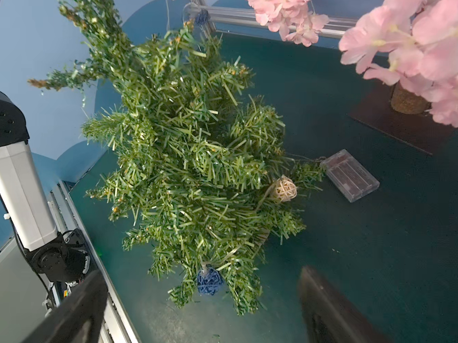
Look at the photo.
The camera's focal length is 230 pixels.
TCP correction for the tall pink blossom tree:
15.7 centimeters right, then 9.3 centimeters up
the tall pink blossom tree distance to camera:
14.5 centimeters
